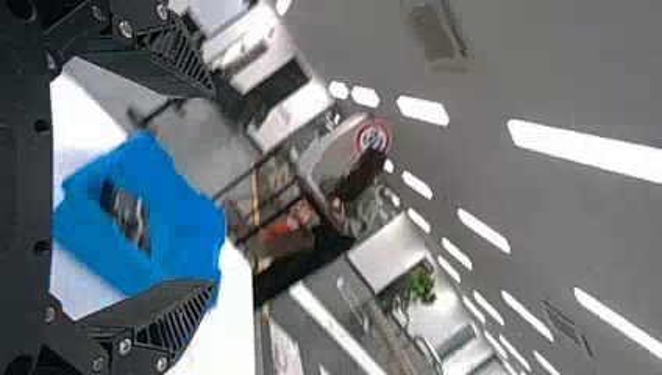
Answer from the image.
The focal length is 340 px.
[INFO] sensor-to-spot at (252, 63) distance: 709cm
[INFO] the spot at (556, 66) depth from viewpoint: 222cm
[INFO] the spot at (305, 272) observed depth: 221cm
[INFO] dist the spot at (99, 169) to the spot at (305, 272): 186cm
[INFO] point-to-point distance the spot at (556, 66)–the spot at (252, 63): 610cm
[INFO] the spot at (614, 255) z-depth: 299cm
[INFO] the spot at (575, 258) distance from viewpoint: 359cm
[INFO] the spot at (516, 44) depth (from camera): 240cm
